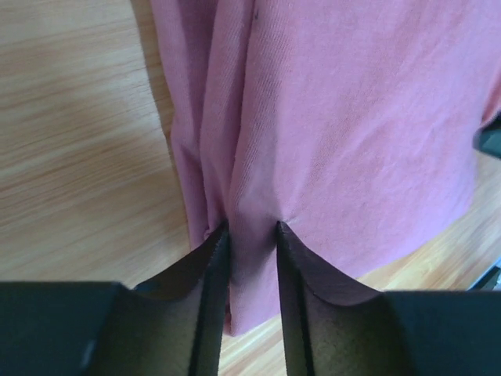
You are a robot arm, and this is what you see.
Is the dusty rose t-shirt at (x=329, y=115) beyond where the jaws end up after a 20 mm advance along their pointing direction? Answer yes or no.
yes
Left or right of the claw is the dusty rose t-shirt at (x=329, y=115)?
right
